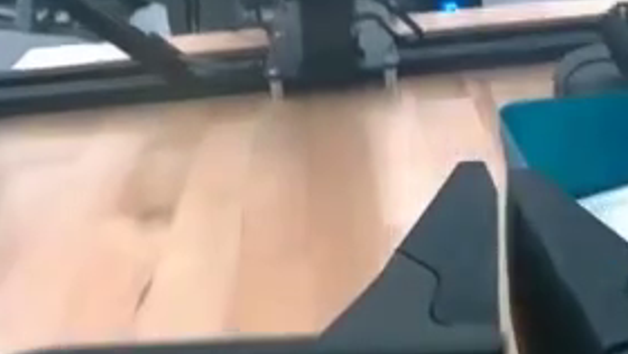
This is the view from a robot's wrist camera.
[request] From this vantage point, how far off is pixel (223, 77)? Answer in a sentence.
[reply] The distance from the camera to pixel (223, 77) is 70.7 cm.
[request] From this vantage point, how far off is pixel (122, 337)? Answer in a sentence.
[reply] The distance from the camera to pixel (122, 337) is 43.6 cm.
[request] From this vantage point, how far off is pixel (476, 325)? Answer in a sentence.
[reply] The distance from the camera to pixel (476, 325) is 6.1 cm.
[request] From this vantage point, how far off is pixel (306, 115)? Answer in a sentence.
[reply] The distance from the camera to pixel (306, 115) is 65.5 cm.
[request] From this vantage point, how far off is pixel (216, 57)? Answer in a sentence.
[reply] The distance from the camera to pixel (216, 57) is 74.8 cm.
[request] From this vantage point, how far off is pixel (613, 135)? Answer in a sentence.
[reply] The distance from the camera to pixel (613, 135) is 47.7 cm.
